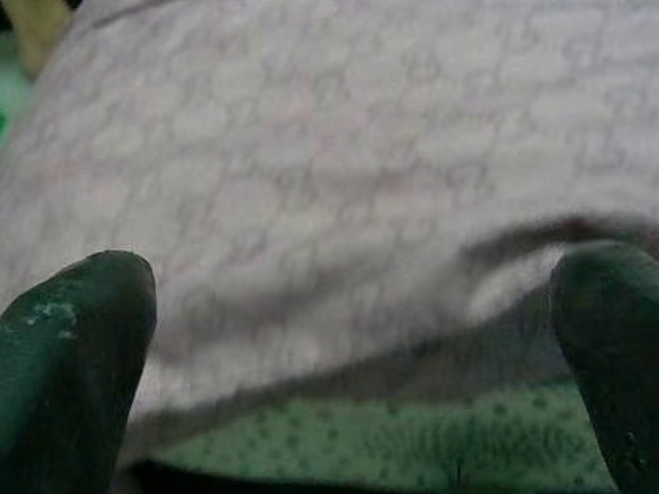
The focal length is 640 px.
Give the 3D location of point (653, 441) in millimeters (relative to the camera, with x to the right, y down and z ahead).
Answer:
(37, 22, 73)

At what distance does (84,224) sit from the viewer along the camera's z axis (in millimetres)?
223

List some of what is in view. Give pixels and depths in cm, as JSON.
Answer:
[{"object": "mattress", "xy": [439, 442], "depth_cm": 31.1}]

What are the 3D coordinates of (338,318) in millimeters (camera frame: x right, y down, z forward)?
(3, 21, 190)

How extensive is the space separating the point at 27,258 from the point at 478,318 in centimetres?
15.5

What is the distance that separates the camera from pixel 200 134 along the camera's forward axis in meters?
0.24

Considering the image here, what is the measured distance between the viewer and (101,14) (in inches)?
12.64

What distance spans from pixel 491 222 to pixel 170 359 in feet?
0.35

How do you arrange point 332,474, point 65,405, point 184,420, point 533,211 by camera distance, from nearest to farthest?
point 65,405 < point 533,211 < point 184,420 < point 332,474

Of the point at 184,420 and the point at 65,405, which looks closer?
the point at 65,405

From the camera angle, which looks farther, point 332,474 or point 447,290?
point 332,474

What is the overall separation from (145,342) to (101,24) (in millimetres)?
262

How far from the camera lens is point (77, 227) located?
0.729 feet

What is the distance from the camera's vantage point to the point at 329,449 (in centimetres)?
32.8

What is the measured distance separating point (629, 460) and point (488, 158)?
0.398 feet

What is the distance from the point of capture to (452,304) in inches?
7.30

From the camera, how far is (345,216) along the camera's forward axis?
0.620 feet

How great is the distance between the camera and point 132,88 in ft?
0.87
